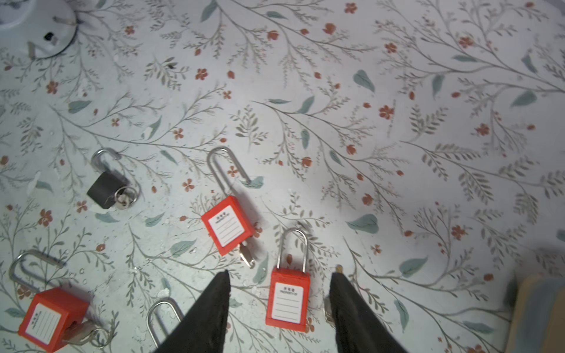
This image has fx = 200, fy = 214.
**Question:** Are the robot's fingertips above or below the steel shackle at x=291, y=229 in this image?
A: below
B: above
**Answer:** A

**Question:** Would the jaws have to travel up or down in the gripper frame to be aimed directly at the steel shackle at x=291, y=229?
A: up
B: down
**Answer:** B

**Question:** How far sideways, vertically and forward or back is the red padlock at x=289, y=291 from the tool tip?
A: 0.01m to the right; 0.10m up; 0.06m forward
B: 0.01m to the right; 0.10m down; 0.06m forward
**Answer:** B

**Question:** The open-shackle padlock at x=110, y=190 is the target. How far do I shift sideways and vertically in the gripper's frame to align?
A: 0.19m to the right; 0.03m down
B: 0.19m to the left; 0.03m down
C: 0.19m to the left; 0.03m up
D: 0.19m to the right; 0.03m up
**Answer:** B

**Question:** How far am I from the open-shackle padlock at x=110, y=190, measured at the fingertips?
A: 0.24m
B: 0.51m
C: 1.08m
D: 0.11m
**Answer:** A

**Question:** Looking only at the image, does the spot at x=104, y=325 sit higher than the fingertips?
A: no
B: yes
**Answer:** A

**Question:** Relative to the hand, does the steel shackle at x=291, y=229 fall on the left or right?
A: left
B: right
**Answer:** B

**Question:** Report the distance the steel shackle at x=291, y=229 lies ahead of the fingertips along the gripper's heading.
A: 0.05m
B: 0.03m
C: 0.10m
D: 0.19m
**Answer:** C

